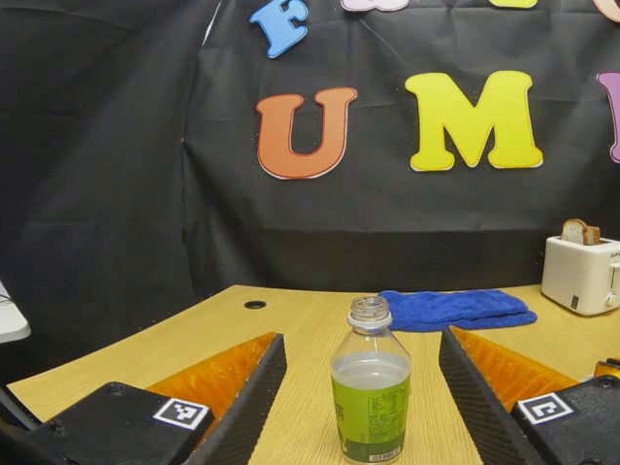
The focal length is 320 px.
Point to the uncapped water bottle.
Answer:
[371, 385]

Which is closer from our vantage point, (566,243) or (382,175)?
(566,243)

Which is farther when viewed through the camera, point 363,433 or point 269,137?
point 269,137

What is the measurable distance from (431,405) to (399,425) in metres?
0.118

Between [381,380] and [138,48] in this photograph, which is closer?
[381,380]

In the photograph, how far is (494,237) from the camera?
61.5 cm

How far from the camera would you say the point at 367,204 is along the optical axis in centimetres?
72.1

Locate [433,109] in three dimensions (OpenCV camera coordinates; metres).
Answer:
(0.286, -0.332, 0.639)

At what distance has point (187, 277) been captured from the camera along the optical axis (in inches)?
36.19

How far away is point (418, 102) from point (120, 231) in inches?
34.58

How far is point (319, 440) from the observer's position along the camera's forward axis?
0.249 metres

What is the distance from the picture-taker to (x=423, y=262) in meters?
0.681

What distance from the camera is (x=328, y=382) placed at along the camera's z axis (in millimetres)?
365

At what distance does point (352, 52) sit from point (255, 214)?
0.588m

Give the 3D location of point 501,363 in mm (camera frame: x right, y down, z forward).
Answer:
(77, 66, 102)

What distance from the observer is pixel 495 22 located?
55.4cm

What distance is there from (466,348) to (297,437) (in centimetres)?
24.2

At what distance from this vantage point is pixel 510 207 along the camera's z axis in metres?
0.595
